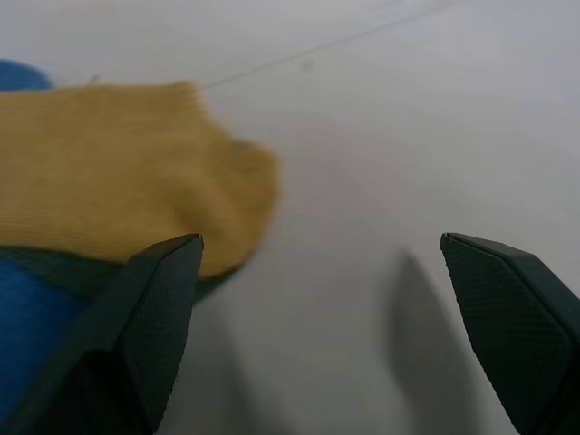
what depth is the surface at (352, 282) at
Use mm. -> about 113 millimetres
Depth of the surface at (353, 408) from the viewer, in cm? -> about 9.2 centimetres
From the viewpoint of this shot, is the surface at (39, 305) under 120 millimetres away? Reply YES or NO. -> YES
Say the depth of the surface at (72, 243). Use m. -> about 0.102 metres
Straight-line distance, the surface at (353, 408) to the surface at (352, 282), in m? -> about 0.036 metres
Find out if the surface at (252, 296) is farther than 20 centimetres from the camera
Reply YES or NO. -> NO
